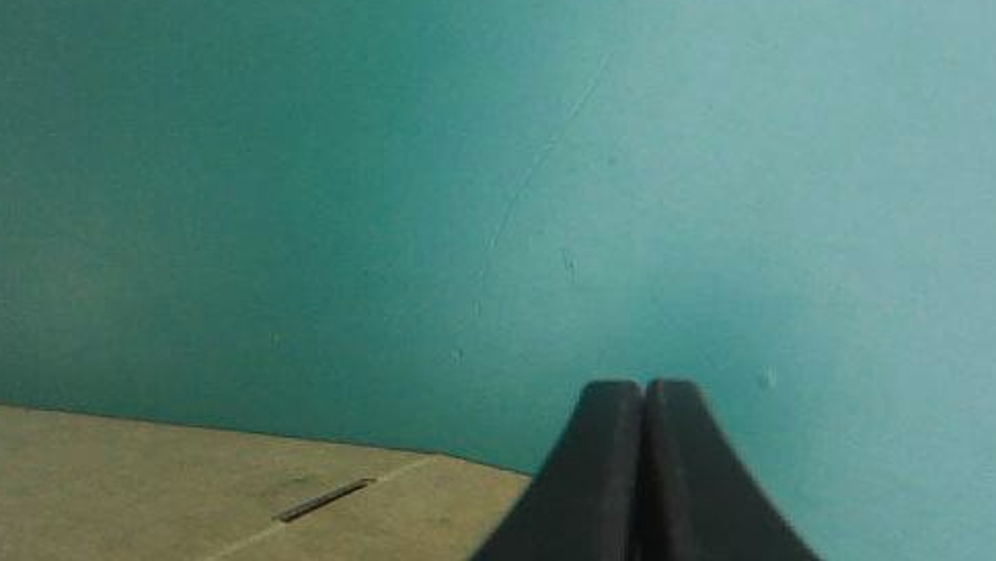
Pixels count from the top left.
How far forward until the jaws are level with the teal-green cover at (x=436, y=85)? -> About 233 millimetres
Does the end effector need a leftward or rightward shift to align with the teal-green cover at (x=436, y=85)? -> Left
